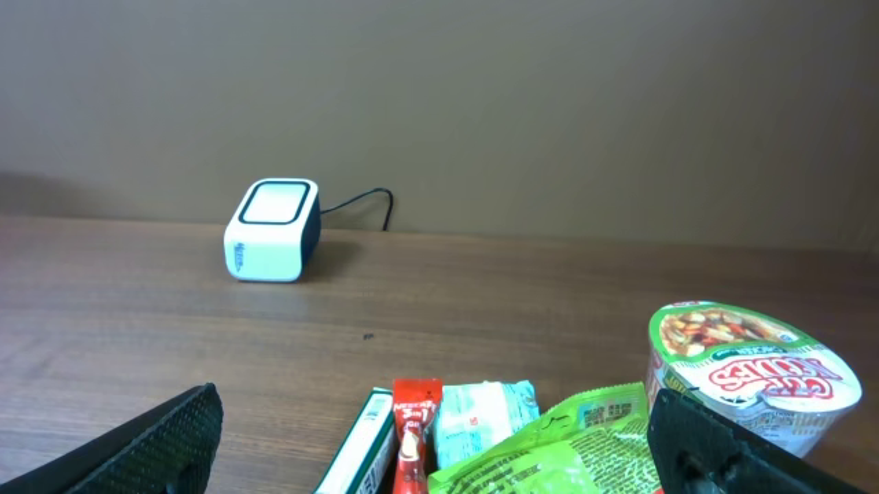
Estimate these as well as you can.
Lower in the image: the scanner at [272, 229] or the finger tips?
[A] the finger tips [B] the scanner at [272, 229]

A

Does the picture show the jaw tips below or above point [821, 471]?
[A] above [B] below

A

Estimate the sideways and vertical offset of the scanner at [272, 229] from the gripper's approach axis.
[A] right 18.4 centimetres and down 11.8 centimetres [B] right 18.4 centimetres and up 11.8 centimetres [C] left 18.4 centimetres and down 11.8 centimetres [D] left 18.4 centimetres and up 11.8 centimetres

C

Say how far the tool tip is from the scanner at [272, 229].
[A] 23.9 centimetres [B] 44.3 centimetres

B

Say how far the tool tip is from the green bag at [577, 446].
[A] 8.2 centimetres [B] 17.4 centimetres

B

